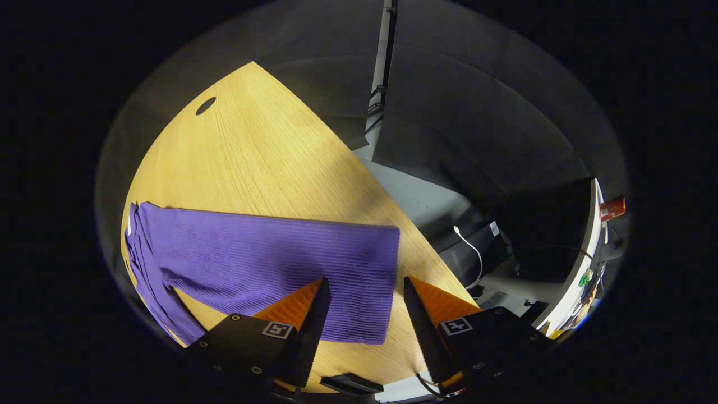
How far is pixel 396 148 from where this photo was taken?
0.84 m

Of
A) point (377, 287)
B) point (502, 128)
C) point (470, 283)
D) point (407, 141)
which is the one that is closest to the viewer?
point (377, 287)

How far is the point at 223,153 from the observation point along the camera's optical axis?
0.17 metres

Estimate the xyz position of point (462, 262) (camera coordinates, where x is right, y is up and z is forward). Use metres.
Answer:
(0.311, -0.189, 0.461)

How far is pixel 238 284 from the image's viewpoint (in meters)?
0.13

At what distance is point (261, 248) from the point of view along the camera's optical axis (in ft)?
0.46

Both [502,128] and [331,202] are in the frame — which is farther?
[502,128]

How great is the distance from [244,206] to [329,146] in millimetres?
105

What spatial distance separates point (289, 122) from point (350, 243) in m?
0.16

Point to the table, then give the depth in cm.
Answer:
[263, 157], 15.9 cm

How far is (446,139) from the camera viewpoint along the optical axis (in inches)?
22.42

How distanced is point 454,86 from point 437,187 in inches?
29.67

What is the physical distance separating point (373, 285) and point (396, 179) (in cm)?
98.9

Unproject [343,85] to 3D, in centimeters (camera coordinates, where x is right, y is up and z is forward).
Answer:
(-5.3, 44.8, 46.0)

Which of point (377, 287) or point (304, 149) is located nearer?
point (377, 287)

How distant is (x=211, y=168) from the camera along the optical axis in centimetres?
16.2

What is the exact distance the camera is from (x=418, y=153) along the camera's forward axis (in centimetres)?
77.0

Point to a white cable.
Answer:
[481, 265]

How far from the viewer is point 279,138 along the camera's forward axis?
16.2 centimetres
